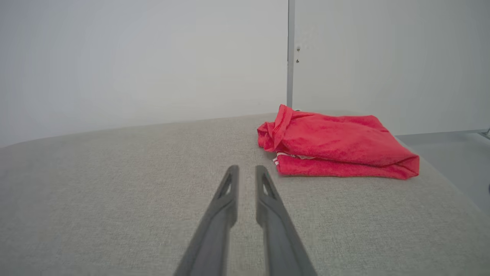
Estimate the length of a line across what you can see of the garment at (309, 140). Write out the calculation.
True span ~ 22.7 cm
Opposite edges: (258, 138), (400, 144)
Span in pixels = sqrt((400 - 258)**2 + (144 - 138)**2) = 142 px
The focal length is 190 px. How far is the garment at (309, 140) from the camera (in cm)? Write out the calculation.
Depth = focal length * true span / span in pixels = 190 * 22.7 / 142 = 30.4 cm
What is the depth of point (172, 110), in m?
0.689
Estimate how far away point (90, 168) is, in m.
0.331
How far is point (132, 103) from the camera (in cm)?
66.7
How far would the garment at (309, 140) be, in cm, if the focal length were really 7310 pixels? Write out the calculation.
Depth = focal length * true span / span in pixels = 7310 * 22.7 / 142 = 1168.6 cm
